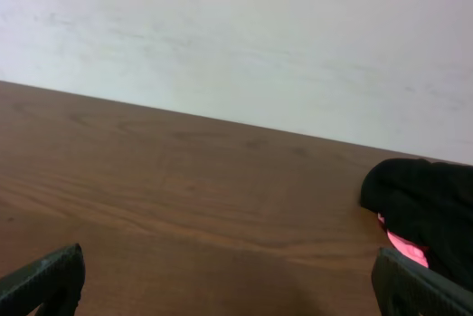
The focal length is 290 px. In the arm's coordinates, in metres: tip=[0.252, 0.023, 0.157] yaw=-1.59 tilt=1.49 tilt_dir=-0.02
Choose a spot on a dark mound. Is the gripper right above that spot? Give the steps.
Dark mound: pixel (448, 213)
Where the gripper would land: below the picture
Error right in the picture ≈ 0.287 m
Error up in the picture ≈ 0.224 m
Picture right, in the arm's axes = (cos(yaw), sin(yaw)) = (cos(-1.59), sin(-1.59)) = (-0.019, -1.000)
Picture up, in the arm's axes = (-sin(yaw), cos(yaw)) = (1.000, -0.019)
Move = error right · picture right + error up · picture up = 0.287 · (-0.019, -1.000) + 0.224 · (1.000, -0.019) = (0.219, -0.291) m
New position = tip + move = (0.252, 0.023) + (0.219, -0.291) = (0.471, -0.268) m
Distance to move = √(0.219² + (-0.291)²) = 0.364 m
Lined up (within 0.02 m)? 0.364 ≥ 0.02, so no
